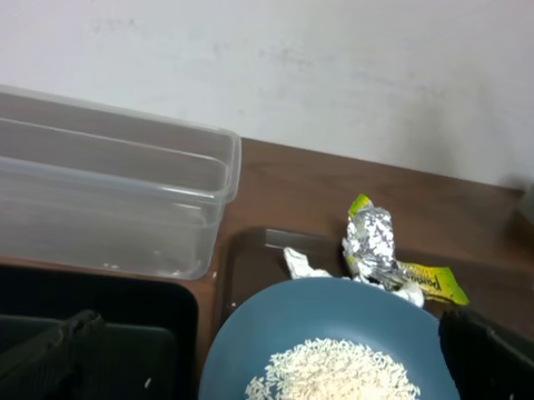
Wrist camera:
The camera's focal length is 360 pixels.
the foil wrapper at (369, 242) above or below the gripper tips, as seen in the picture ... Above.
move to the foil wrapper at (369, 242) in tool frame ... Right 9.9 centimetres, down 12.7 centimetres, forward 24.0 centimetres.
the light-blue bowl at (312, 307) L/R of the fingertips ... Right.
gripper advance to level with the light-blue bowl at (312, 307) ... 14.9 centimetres.
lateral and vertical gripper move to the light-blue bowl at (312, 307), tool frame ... Right 3.2 centimetres, down 12.9 centimetres.
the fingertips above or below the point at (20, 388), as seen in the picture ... Above.
